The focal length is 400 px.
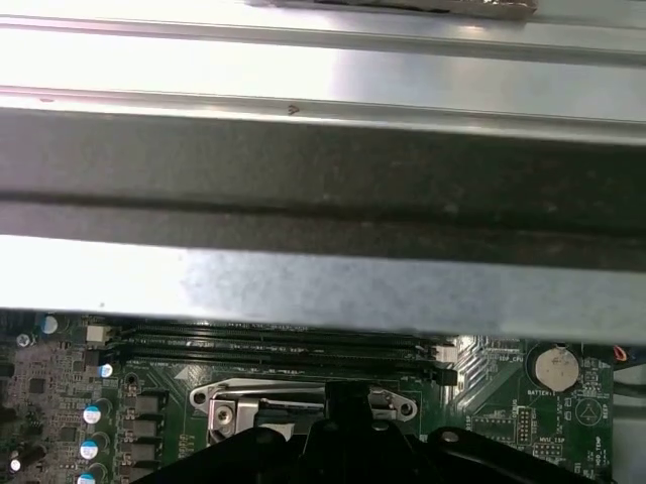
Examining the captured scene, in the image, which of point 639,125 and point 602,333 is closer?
point 602,333

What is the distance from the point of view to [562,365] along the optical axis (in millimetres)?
179

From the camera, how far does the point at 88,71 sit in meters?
0.215

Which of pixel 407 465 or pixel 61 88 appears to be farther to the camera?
pixel 61 88

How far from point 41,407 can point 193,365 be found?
0.235 ft

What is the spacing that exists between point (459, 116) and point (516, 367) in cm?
13.2

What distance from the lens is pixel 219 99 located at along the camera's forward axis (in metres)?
0.217

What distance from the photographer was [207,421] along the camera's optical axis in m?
0.180

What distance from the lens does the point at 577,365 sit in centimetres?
17.9

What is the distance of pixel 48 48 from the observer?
0.215 m

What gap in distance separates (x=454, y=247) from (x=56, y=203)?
0.122ft

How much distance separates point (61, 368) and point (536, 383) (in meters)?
0.219

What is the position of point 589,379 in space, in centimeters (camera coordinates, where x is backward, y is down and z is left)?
(-18.4, 6.2, -12.5)

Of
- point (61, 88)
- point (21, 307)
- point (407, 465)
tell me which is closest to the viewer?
point (21, 307)

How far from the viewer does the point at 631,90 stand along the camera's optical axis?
218mm

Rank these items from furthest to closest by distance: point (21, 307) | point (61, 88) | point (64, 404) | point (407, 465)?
1. point (61, 88)
2. point (64, 404)
3. point (407, 465)
4. point (21, 307)

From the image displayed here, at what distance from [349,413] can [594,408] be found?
137 millimetres

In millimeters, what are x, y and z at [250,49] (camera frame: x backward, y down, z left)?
(-218, -108, 38)

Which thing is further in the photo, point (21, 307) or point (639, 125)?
point (639, 125)

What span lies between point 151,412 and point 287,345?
6.7 cm

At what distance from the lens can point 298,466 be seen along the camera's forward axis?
0.089 metres

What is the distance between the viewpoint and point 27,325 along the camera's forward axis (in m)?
0.183

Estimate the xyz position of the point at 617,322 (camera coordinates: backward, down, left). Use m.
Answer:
(-0.037, 0.007, -0.028)
